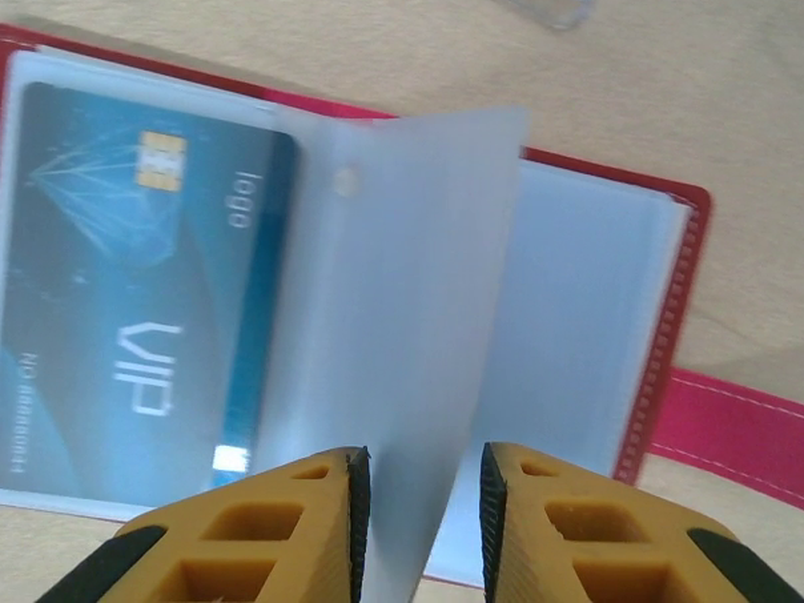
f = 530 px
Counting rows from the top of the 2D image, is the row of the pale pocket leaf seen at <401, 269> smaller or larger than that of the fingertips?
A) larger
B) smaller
B
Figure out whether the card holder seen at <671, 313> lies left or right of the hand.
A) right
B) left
A
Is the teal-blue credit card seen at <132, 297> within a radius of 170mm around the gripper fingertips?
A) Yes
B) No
A
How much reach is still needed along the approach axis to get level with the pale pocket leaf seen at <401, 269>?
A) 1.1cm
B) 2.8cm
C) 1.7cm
B
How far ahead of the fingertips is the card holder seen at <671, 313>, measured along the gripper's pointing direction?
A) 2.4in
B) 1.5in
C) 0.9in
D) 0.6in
B
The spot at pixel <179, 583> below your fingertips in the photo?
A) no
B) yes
B
